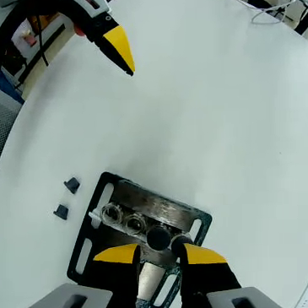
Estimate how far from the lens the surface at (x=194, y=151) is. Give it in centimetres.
roughly 21.2 centimetres
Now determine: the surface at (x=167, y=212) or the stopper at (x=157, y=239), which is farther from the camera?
the surface at (x=167, y=212)
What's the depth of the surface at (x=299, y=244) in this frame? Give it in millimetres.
roughly 181 millimetres
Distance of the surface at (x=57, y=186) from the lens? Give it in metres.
roughly 0.204 metres
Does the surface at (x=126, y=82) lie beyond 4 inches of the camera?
yes
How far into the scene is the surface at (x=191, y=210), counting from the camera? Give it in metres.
roughly 0.158 metres
